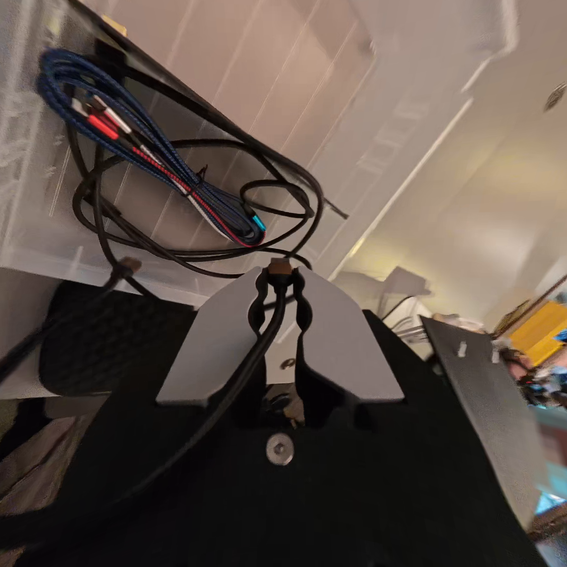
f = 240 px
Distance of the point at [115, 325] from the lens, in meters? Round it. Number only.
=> 0.25
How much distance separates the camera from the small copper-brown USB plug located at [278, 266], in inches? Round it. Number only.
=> 5
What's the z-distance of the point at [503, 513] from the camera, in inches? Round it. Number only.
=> 2
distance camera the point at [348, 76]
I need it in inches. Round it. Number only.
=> 8
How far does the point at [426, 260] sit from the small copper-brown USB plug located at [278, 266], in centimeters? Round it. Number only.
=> 49
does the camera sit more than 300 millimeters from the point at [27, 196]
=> No.
